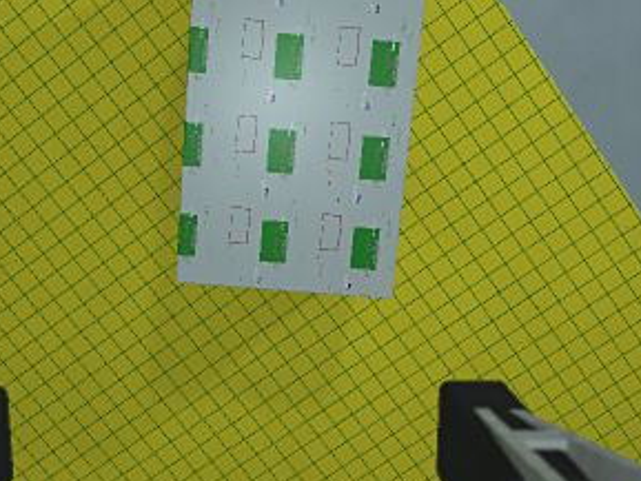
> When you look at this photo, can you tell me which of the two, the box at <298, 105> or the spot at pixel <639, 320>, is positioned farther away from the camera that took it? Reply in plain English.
Probably the spot at pixel <639, 320>.
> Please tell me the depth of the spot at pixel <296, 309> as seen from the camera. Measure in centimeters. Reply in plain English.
That's 43.0 centimeters.
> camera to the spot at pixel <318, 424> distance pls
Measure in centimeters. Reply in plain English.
About 45.5 centimeters from the camera.
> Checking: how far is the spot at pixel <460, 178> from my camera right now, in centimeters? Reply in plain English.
The camera is 41.6 centimeters from the spot at pixel <460, 178>.
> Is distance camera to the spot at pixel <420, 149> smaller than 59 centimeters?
Yes.
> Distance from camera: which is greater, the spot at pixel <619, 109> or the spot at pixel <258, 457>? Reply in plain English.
The spot at pixel <619, 109> is the farther one.
